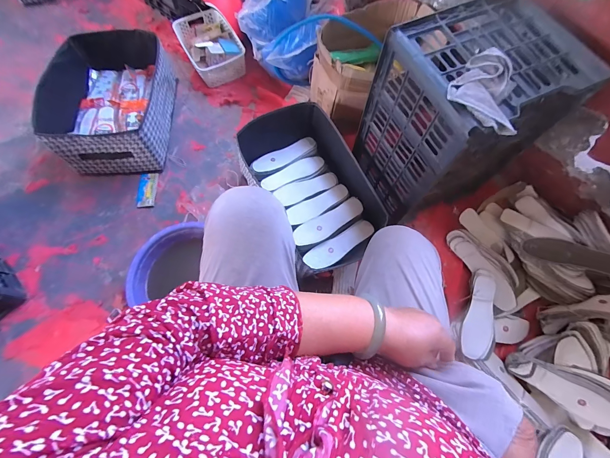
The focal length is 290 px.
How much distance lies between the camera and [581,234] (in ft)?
2.621

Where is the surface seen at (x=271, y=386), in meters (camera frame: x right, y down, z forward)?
(-0.024, 0.115, 0.210)

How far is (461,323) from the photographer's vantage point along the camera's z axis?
79.0cm

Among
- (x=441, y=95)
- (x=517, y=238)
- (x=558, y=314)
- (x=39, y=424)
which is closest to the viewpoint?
(x=39, y=424)

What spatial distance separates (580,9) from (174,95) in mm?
1156

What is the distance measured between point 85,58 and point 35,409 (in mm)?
1181

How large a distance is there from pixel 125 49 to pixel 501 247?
4.671 feet

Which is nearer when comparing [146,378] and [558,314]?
[146,378]

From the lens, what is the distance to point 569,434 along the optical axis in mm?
690

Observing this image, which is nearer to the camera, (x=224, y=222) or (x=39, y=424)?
(x=39, y=424)

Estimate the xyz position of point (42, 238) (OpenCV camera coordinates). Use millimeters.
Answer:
(-842, 32, 926)

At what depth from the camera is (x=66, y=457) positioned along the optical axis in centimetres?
15.1

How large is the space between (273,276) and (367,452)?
0.263 metres

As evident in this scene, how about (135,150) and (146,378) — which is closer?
(146,378)

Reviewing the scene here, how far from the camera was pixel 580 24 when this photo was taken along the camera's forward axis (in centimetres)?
63.6

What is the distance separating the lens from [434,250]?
0.538 m

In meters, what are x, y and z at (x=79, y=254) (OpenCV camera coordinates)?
(-0.688, 0.078, 0.882)

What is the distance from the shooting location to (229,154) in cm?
101.7

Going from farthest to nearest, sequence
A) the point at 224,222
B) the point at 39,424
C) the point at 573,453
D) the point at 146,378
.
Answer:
the point at 573,453 > the point at 224,222 > the point at 146,378 > the point at 39,424

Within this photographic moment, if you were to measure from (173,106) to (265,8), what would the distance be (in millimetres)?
458

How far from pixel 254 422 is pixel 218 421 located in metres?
0.023

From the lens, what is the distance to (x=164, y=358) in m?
0.227

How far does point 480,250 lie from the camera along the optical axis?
859mm
